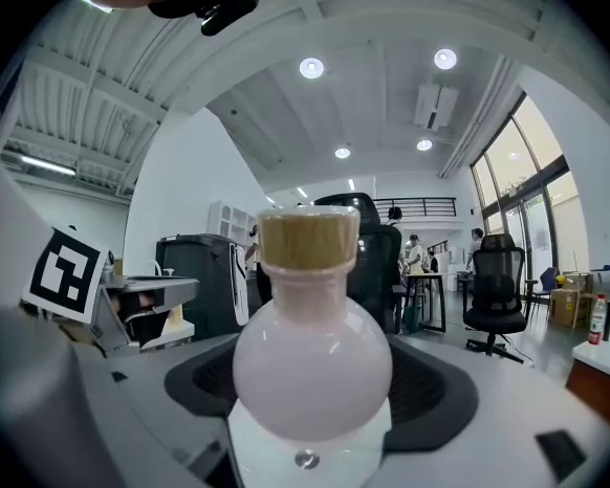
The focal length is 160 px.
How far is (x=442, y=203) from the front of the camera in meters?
5.239

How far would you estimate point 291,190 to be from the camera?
24.951 ft

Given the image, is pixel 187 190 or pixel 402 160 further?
pixel 402 160

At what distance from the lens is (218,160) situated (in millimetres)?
2551

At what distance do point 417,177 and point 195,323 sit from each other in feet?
26.493

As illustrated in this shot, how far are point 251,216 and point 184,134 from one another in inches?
75.12

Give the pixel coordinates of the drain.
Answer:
[307,460]

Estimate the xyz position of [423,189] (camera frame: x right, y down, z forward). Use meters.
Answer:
(4.956, -2.404, 5.545)

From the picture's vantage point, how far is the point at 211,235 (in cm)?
115.3

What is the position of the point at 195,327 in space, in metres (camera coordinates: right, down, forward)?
(-0.805, 0.590, 0.935)

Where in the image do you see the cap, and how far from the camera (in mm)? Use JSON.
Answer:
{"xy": [310, 241], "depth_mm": 47}

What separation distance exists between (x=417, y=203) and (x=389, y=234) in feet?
22.187

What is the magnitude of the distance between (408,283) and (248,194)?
3.472 metres

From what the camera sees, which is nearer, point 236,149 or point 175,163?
point 175,163

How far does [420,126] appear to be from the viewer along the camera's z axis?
398.8cm

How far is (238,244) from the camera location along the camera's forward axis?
1.450m

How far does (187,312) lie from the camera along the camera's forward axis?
3.129 ft

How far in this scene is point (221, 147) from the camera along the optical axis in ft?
8.505

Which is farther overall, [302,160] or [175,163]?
[302,160]

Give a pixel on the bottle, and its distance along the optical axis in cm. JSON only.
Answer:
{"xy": [312, 368], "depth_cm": 4.4}
